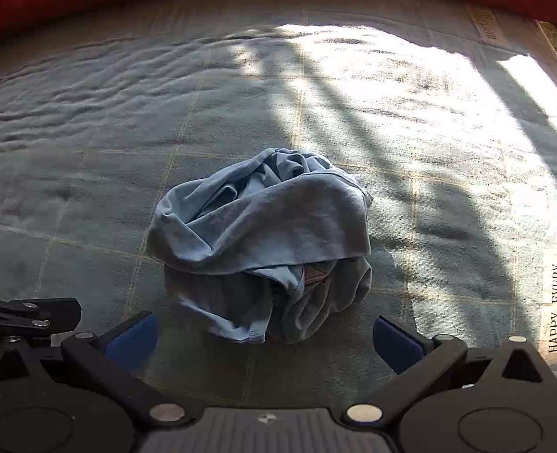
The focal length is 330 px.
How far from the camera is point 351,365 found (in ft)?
1.07

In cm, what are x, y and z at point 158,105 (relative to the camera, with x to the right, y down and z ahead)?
(-18.3, -18.7, 46.6)

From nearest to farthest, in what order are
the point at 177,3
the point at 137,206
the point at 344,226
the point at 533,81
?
the point at 344,226 → the point at 137,206 → the point at 533,81 → the point at 177,3

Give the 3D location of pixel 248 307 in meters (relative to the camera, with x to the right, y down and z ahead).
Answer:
(-0.029, 0.077, 0.313)

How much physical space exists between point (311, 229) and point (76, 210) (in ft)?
1.09

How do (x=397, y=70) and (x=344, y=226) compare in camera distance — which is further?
(x=397, y=70)

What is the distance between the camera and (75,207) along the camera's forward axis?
41.2 cm

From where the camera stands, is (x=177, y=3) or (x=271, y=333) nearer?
(x=271, y=333)

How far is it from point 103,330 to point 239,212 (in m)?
0.22

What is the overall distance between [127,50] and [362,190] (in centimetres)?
53.1

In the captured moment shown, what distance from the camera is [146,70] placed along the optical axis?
1.662 feet

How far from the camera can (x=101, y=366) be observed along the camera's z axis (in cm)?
6.8

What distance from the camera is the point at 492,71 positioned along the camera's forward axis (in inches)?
18.39

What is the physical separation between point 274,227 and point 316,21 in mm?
435

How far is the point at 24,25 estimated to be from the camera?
0.61 m

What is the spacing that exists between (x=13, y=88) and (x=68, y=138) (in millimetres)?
336

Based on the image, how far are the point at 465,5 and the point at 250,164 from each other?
2.187ft

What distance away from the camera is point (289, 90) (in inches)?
17.94

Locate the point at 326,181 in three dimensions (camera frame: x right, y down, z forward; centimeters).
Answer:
(4.3, -4.1, 30.2)

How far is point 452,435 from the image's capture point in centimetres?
4.6

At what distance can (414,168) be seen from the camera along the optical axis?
15.60 inches

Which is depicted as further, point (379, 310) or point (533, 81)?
point (533, 81)

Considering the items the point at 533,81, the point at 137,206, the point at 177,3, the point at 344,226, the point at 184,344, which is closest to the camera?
the point at 344,226
